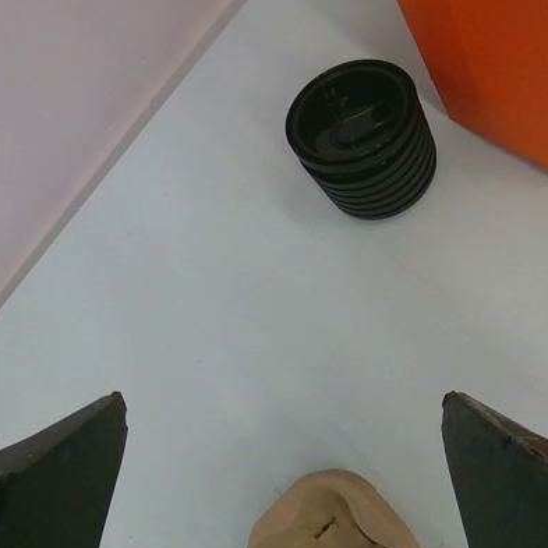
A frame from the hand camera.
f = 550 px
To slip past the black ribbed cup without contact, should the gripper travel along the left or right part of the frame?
left

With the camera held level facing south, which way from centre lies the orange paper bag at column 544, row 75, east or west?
west

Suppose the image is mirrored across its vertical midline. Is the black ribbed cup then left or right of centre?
left

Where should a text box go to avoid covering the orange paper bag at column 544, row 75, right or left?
left

